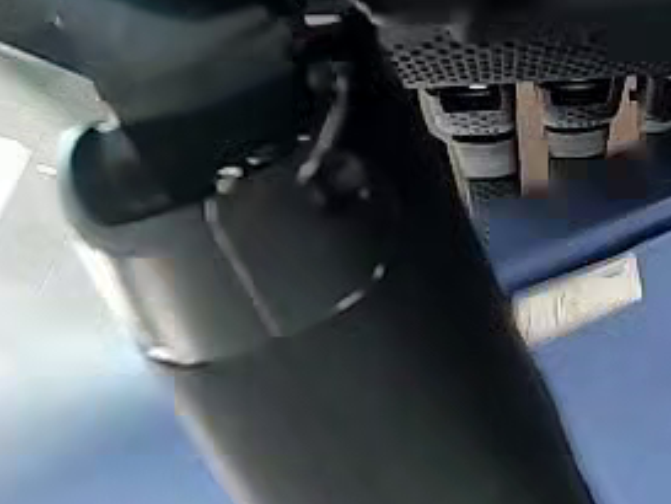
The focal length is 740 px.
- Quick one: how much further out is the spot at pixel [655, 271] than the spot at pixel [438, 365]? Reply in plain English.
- The distance from the camera to the spot at pixel [655, 271] minus the distance to the spot at pixel [438, 365] comes out to 1.3 in.
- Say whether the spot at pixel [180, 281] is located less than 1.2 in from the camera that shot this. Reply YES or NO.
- NO
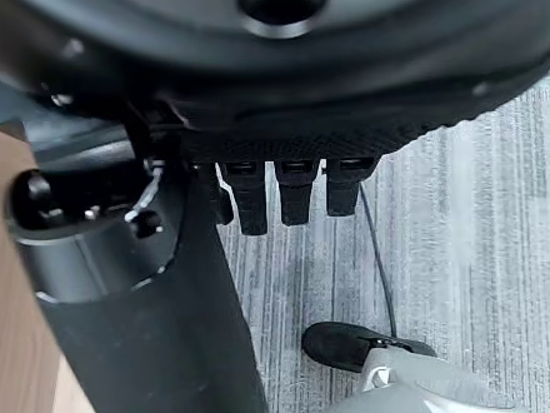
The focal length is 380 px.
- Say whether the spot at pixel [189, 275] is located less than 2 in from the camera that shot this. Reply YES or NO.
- NO
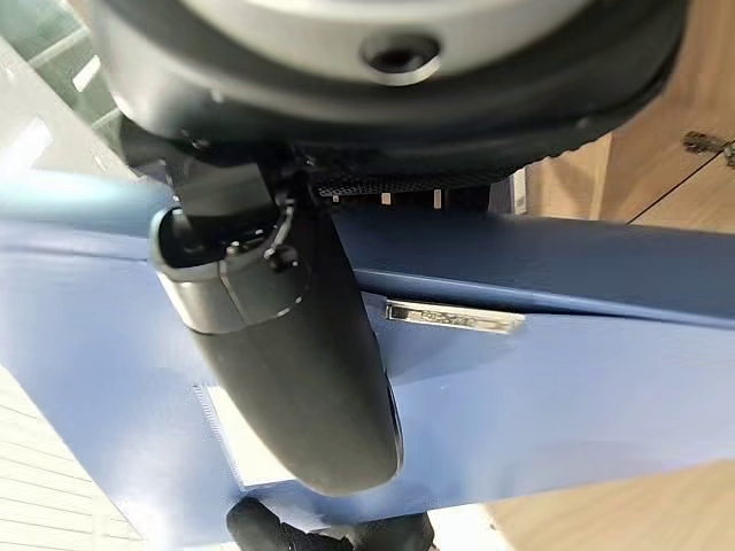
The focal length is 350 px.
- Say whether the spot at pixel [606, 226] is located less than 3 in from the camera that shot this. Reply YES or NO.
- NO
